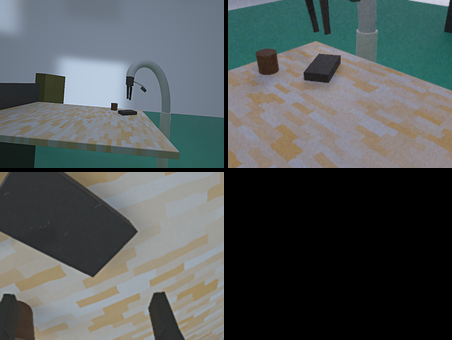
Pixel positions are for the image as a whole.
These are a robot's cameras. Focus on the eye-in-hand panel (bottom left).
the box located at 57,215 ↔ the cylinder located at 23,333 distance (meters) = 0.155
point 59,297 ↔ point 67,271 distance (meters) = 0.050
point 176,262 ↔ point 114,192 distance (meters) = 0.164
